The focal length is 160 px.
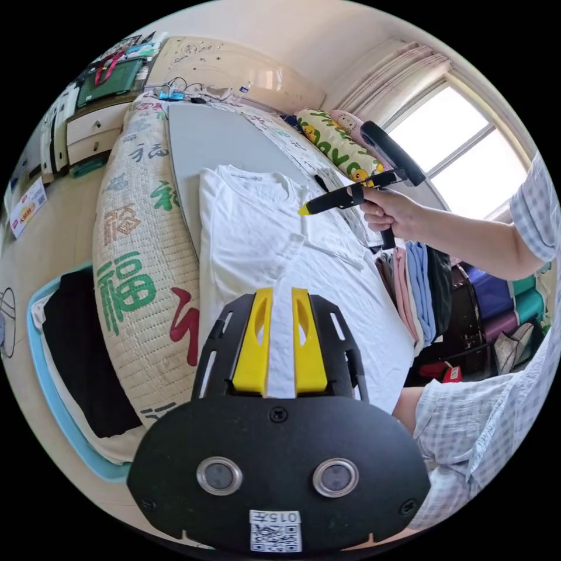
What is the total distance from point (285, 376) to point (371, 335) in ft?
0.60

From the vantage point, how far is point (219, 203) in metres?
0.23

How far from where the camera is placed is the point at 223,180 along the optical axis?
24.6cm

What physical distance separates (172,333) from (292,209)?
11.80 inches

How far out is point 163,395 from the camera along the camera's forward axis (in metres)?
0.11

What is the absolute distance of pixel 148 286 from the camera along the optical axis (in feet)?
0.48

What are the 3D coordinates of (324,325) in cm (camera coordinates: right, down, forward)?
(2.3, 2.2, 8.7)

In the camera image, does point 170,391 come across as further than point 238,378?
Yes

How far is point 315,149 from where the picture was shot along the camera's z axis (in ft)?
2.71

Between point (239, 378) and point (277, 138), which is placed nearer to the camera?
point (239, 378)

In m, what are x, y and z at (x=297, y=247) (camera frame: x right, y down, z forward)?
(0.024, -0.064, 0.271)

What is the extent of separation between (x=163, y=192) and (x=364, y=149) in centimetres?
123.2

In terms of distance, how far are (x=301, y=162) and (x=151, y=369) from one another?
73.2cm

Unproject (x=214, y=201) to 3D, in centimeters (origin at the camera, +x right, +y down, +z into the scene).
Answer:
(-10.6, -12.9, 21.9)

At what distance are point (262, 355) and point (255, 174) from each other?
361 millimetres

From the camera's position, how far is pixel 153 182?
19.6cm

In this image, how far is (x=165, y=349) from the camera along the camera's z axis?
0.13 metres

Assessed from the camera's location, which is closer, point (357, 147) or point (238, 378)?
point (238, 378)

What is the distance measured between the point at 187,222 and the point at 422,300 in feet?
1.87

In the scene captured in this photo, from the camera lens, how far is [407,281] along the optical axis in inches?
15.14

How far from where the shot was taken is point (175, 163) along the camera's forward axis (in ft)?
0.72

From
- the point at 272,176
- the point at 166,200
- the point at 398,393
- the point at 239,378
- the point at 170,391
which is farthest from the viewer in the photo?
the point at 272,176

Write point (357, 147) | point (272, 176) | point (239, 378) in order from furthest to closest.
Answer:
point (357, 147), point (272, 176), point (239, 378)
